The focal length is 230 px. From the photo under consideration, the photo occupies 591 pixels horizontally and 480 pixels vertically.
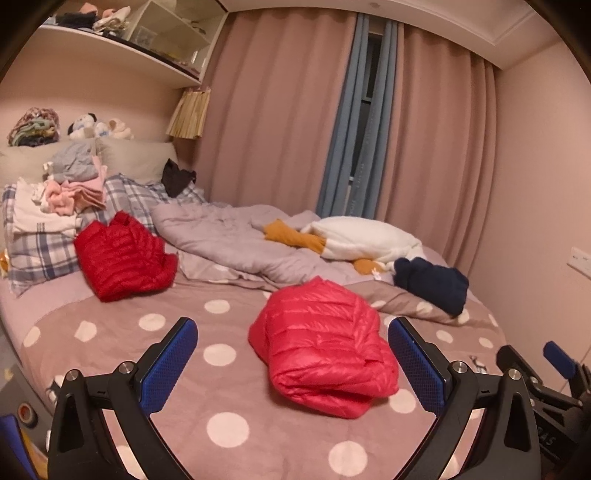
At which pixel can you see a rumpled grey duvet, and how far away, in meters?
[229, 240], 0.935 meters

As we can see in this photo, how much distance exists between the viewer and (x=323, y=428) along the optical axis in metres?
0.298

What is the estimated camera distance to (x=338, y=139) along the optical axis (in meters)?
1.348

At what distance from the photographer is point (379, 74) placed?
1.155 metres

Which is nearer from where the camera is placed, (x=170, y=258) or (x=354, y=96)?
(x=170, y=258)

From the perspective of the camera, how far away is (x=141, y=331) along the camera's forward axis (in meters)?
0.412

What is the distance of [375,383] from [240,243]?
0.756m

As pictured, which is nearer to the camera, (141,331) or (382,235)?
(141,331)

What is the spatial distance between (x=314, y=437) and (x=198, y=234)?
85.4cm

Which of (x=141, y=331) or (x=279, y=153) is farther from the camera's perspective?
(x=279, y=153)

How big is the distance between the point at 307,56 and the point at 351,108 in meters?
0.550

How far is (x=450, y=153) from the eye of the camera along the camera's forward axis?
3.949 feet

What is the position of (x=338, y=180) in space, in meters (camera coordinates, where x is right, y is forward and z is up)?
(0.288, 1.441, 0.477)

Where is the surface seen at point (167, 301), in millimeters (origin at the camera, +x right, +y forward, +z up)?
(-350, 544, -135)

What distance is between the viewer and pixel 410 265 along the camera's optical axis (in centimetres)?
73.7

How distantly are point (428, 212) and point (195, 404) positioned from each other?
5.298 ft

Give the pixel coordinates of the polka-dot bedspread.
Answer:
[188,371]

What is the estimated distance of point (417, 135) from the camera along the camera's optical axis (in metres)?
1.225

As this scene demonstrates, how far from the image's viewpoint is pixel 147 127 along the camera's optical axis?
3.974ft

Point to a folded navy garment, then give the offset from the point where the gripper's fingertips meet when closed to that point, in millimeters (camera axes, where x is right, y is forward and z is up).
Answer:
(432, 284), offset (495, 576, -82)
